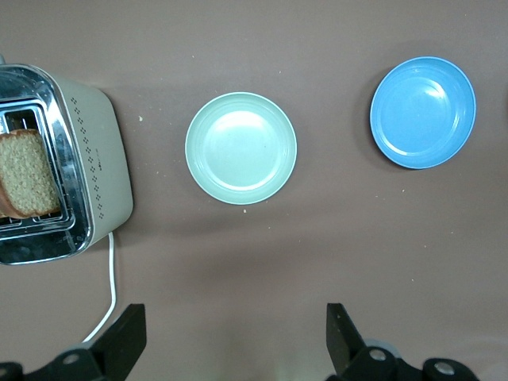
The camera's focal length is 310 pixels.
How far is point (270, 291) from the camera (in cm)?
62.6
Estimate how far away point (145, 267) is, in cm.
60.3
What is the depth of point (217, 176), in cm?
57.4
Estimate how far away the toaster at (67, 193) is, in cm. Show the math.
Real size: about 23.9 cm
Edges: (67, 79), (67, 257)
Size in the image = 257 - 79 = 178 px
Distance from the camera = focal length * real size / size in the image = 310 * 23.9 / 178 = 41.6 cm
